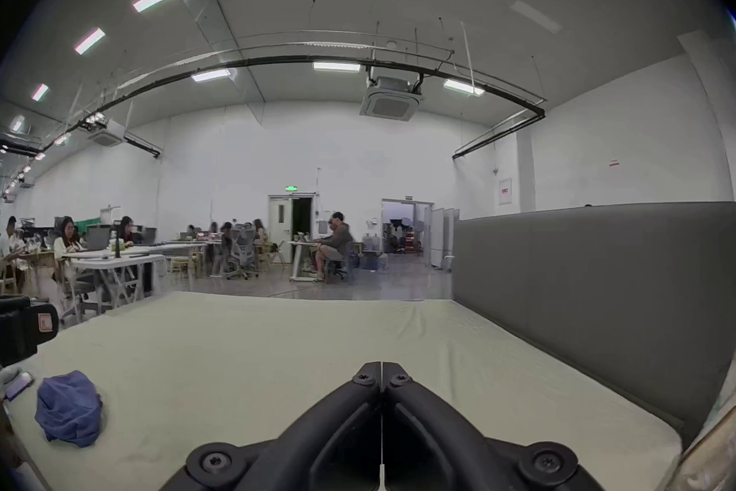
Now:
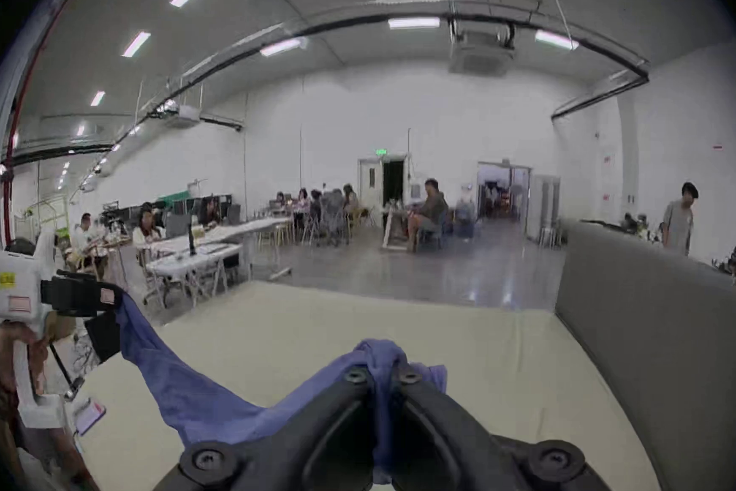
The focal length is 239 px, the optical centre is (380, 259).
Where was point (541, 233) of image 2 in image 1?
[444, 260]
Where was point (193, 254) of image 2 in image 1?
[118, 257]
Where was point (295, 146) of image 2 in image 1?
[209, 179]
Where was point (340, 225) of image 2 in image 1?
[250, 258]
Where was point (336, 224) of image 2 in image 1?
[246, 257]
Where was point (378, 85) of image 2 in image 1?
[294, 124]
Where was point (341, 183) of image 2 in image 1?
[251, 218]
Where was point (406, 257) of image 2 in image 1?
[315, 287]
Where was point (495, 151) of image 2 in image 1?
[399, 189]
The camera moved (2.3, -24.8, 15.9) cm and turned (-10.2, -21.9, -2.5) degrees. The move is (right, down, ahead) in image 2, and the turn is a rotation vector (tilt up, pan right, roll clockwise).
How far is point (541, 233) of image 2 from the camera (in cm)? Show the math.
Match in image 1: (444, 260)
Lens distortion: too large to triangulate
Depth by eye ≈ 531.3 cm
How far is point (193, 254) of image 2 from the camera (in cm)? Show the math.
Match in image 1: (118, 257)
Lens distortion: too large to triangulate
Depth by eye ≈ 125.3 cm
